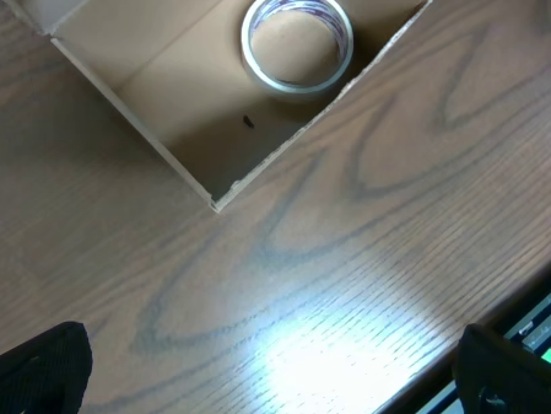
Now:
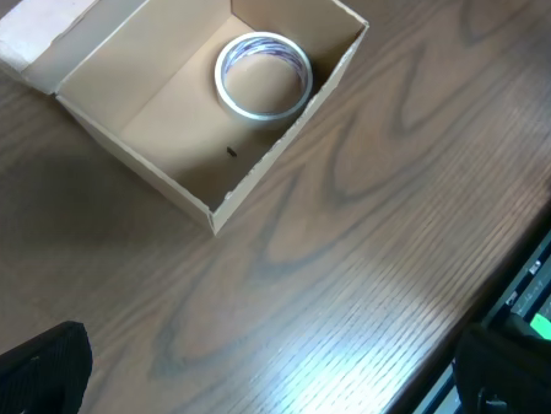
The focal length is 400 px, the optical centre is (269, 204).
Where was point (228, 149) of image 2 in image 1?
[245, 118]
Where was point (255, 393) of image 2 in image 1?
[237, 382]
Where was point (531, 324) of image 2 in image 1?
[542, 357]
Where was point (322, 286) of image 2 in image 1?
[324, 283]
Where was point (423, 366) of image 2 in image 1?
[418, 381]
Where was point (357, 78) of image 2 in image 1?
[404, 54]
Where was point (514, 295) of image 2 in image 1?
[530, 325]
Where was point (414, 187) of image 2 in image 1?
[444, 190]
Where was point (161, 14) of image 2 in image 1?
out of view
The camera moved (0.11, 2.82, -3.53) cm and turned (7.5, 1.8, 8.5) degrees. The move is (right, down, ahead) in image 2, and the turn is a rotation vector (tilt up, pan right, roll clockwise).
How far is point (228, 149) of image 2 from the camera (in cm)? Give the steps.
Match in image 1: (245, 118)
Lens distortion: small
With the camera's turn undone = (245, 118) rotated by (-7.5, -1.8, -8.5) degrees = (225, 177)
Shift in y = 177 - 149 = 28 px
Pixels from centre = 177 - 204 = -27 px
Depth = (focal length * move down - pixels from centre * move ahead) / shift = (400 * 2.82 - (-27) * (-3.53)) / 28 = (1128 - 95.31) / 28 = 1032.69 / 28 = 36.9 cm
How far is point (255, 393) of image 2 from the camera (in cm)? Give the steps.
Match in image 1: (237, 382)
Lens distortion: small
With the camera's turn undone = (237, 382) rotated by (-7.5, -1.8, -8.5) degrees = (254, 453)
Shift in y = 453 - 393 = 60 px
Pixels from centre = 453 - 204 = 249 px
Depth = (focal length * move down - pixels from centre * move ahead) / shift = (400 * 2.82 - 249 * (-3.53)) / 60 = (1128 - (-878.97)) / 60 = 2006.97 / 60 = 33.4 cm
